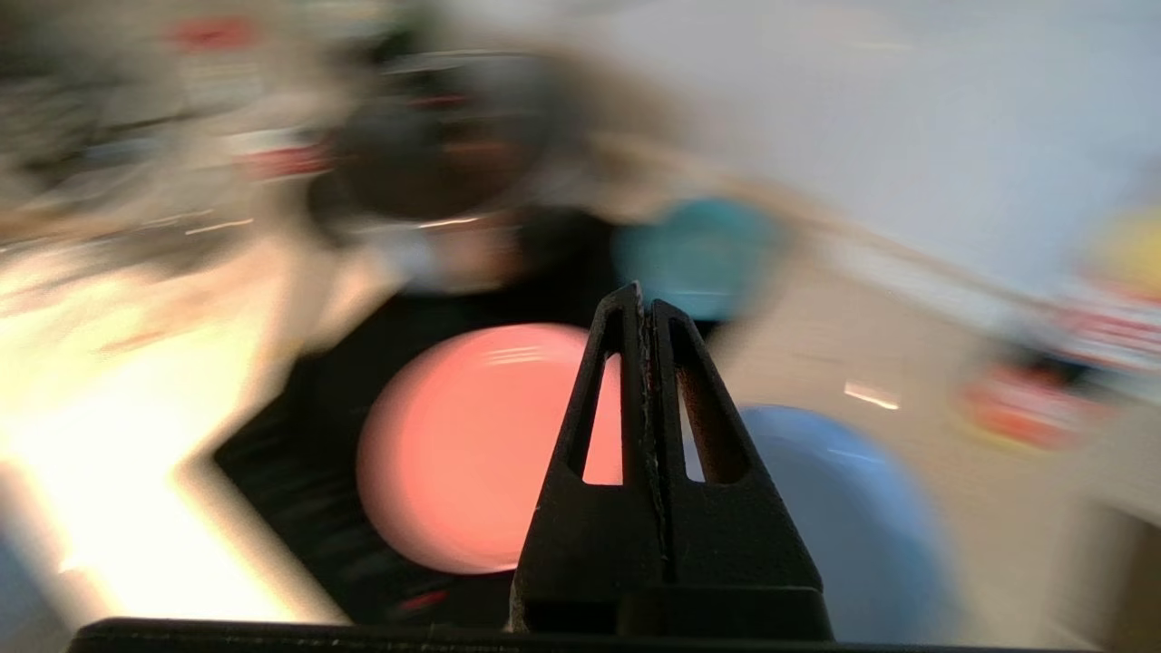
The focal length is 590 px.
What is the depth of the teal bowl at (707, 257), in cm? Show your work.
Actual size ~ 12.5 cm
Edges: (651, 222), (757, 288)
Size in the image = sqrt((757 - 651)**2 + (288 - 222)**2) = 125 px
Distance = focal length * actual size / size in the image = 590 * 12.5 / 125 = 59.0 cm
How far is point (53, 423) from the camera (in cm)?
55.8
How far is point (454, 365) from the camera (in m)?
0.51
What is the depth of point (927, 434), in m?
0.44
